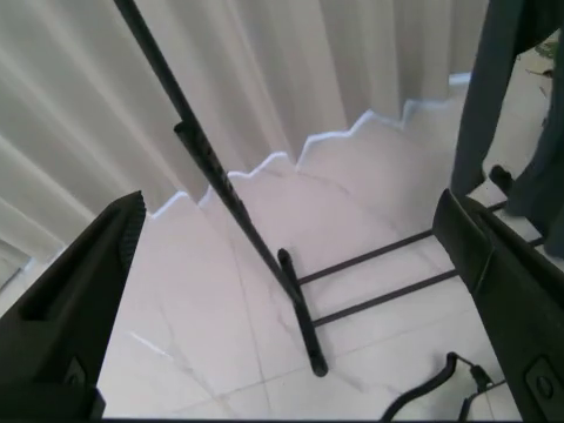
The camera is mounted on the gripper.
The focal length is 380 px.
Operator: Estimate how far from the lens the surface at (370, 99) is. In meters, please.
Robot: 1.450 meters
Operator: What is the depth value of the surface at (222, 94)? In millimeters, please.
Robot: 1253 millimeters
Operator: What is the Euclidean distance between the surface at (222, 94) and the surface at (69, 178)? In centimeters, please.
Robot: 60.7 centimeters
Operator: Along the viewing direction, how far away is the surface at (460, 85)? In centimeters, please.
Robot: 148.0 centimeters
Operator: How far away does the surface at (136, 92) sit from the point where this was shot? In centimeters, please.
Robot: 116.2 centimeters
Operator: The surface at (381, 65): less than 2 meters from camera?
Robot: yes
